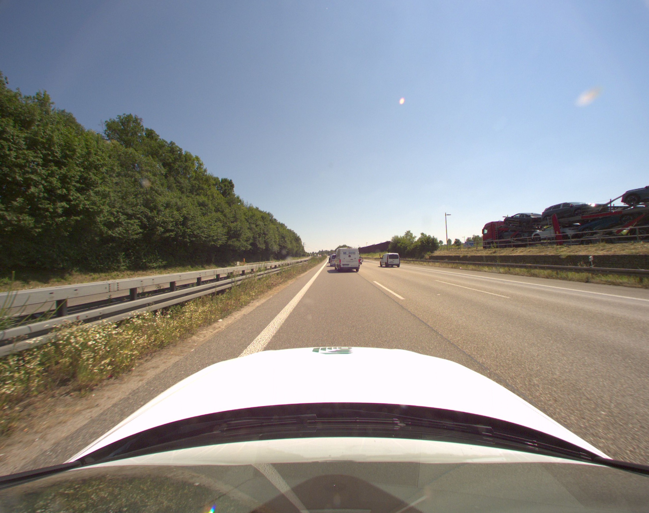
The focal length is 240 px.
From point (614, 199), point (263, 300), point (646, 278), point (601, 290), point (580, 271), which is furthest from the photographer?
point (614, 199)

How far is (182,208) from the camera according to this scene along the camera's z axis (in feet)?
136

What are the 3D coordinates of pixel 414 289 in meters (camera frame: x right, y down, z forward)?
(3.87, 1.53, 11.01)

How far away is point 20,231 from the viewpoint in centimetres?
1948

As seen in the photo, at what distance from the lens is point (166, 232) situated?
36.7 m

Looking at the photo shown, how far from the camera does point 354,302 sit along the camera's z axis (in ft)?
26.6

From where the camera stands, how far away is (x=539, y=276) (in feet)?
50.7

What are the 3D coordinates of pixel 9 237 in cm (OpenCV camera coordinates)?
(-2547, -139, 1933)

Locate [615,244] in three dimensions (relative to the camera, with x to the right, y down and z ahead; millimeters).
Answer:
(18304, -690, 15499)

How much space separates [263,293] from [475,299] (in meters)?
8.04

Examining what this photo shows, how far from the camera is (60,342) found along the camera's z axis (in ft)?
11.2

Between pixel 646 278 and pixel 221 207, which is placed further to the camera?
pixel 221 207

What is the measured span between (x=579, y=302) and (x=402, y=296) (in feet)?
17.2

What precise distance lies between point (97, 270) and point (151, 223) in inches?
324

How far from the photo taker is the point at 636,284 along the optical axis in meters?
10.5

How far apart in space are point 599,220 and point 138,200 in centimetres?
4678

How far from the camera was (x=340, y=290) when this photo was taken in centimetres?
1085

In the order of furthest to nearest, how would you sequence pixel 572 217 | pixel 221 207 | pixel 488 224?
pixel 221 207, pixel 488 224, pixel 572 217

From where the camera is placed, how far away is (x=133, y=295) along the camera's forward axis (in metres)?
5.86

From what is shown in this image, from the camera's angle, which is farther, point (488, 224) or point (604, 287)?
point (488, 224)

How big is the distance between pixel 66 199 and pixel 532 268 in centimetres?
3894

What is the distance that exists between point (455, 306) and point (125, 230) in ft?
116

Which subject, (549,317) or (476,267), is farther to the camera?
(476,267)
